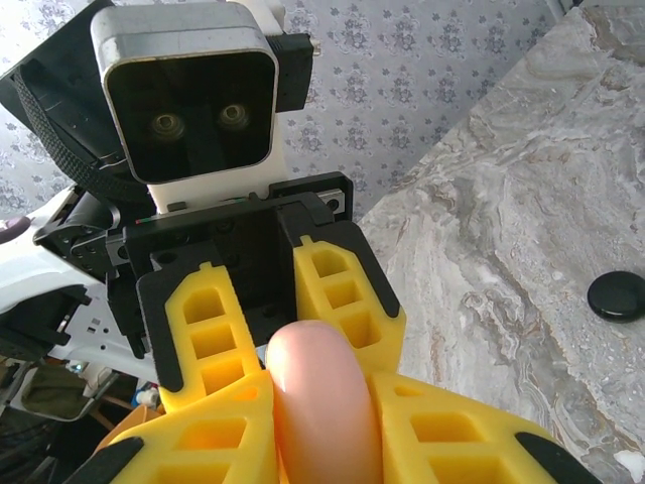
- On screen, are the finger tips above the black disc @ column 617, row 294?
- No.
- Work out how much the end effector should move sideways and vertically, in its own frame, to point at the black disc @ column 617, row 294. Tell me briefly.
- Go 26.0 centimetres right and 12.3 centimetres down.
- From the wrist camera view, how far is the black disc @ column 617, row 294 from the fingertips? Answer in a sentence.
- The separation between the fingertips and the black disc @ column 617, row 294 measures 36.5 centimetres.
